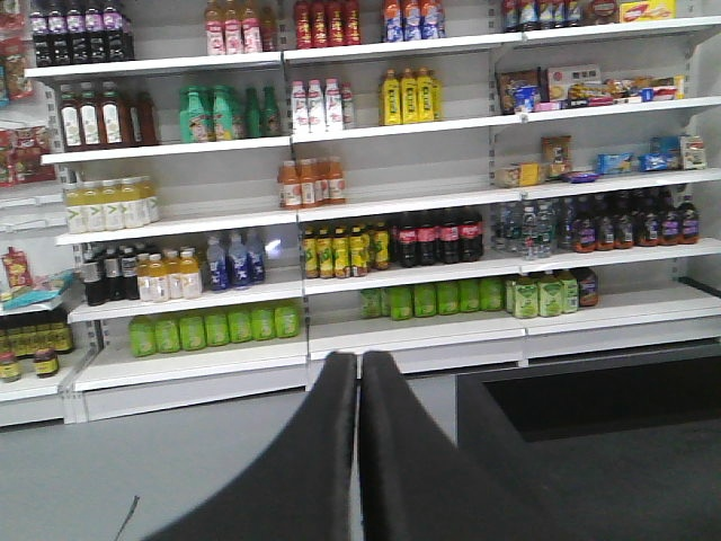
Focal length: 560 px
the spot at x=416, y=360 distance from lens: 7.5 feet
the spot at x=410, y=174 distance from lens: 8.2 feet
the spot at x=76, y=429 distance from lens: 7.0 feet
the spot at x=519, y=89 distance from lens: 7.5 feet
